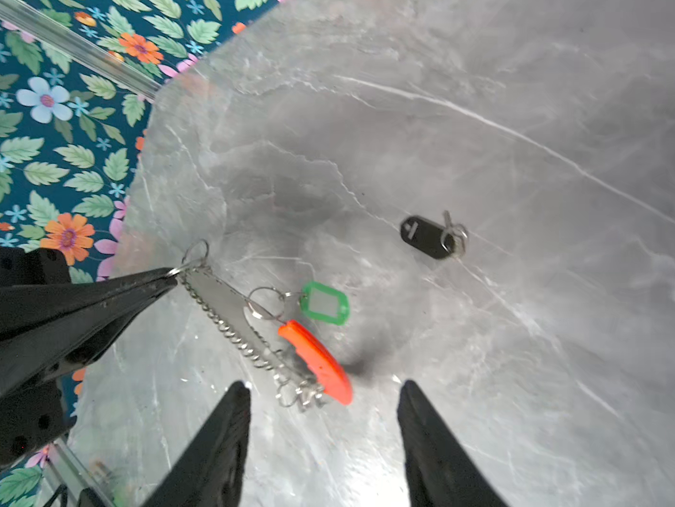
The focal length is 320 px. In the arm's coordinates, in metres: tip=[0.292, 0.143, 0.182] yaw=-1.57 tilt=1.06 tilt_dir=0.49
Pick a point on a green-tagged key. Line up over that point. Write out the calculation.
Green-tagged key: pixel (322, 303)
Where the gripper would land: (482, 376)
Offset right in the picture ≈ -0.132 m
Offset up in the picture ≈ 0.058 m
Picture right, in the arm's axes = (cos(yaw), sin(yaw)) = (cos(-1.57), sin(-1.57)) = (0.001, -1.000)
Picture up, in the arm's axes = (-sin(yaw), cos(yaw)) = (1.000, 0.001)
Move = offset right × picture right + offset up × picture up = -0.132 × (0.001, -1.000) + 0.058 × (1.000, 0.001) = (0.058, 0.132) m
New position = tip + move = (0.292, 0.143) + (0.058, 0.132) = (0.350, 0.275) m
Length of the move = √(0.058² + 0.132²) = 0.144 m
Lined up before the move (within 0.02 m)? 0.144 ≥ 0.02, so no
